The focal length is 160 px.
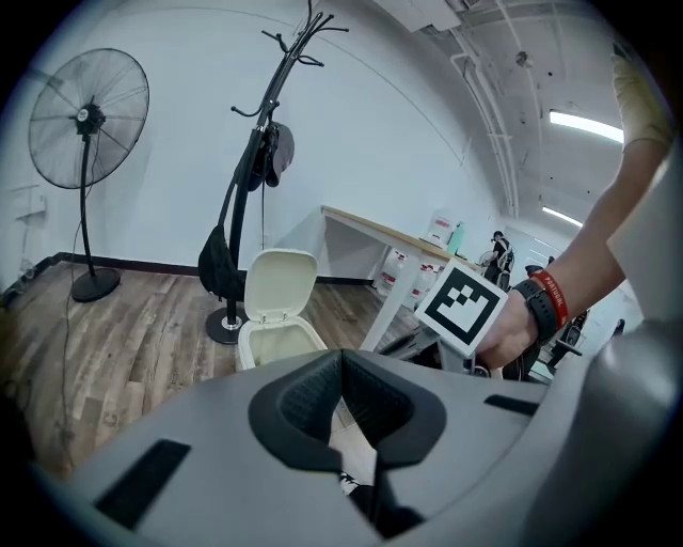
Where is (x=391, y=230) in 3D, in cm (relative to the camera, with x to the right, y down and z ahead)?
(22.6, -18.1, 70.5)

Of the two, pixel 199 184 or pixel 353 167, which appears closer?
pixel 199 184

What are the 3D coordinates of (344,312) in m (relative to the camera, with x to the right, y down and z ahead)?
(0.027, 0.373, 1.398)

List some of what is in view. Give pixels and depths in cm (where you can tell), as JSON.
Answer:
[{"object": "bin", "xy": [257, 345], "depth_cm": 49.6}, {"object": "floor fan", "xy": [89, 108]}, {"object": "coat stand", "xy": [249, 170], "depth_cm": 55.0}]

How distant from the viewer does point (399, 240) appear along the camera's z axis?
668 millimetres

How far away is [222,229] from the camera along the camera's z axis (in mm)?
509

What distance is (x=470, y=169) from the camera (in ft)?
7.125

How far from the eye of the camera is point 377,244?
6.159ft

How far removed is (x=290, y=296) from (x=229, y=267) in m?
0.275

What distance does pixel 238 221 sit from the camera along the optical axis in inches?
24.41

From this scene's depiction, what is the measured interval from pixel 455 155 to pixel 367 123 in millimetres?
1693

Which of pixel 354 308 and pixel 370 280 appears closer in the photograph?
pixel 354 308

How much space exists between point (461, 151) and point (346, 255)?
8.420 ft

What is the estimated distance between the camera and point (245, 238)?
1.172m

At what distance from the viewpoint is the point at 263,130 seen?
0.499m

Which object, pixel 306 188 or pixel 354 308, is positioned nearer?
pixel 306 188

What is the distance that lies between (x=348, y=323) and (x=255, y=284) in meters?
1.019

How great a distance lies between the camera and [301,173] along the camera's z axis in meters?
1.155
